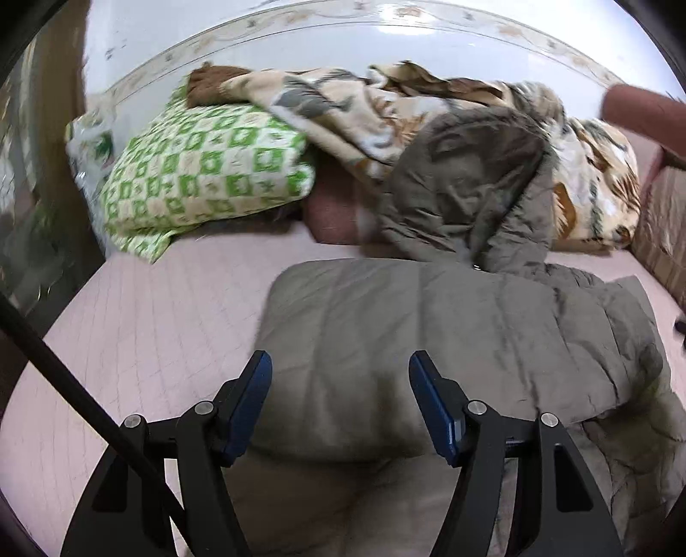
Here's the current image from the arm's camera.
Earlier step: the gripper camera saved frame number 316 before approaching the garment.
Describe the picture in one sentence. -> A grey-brown padded jacket with a hood lies on a pale pink surface in front of a gripper, with a green checked pillow and a leaf-print blanket behind it.
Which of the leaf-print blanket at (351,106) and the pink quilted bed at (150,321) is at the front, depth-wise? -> The nearer one is the pink quilted bed.
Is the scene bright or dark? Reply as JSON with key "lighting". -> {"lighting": "bright"}
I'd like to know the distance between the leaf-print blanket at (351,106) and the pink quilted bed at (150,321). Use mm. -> Around 462 mm, point to point.
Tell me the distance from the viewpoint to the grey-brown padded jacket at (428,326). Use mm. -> That's 179 mm.
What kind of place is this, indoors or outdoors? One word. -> Indoors
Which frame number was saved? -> The saved frame was number 316.
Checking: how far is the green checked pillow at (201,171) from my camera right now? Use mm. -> 340 mm or so.
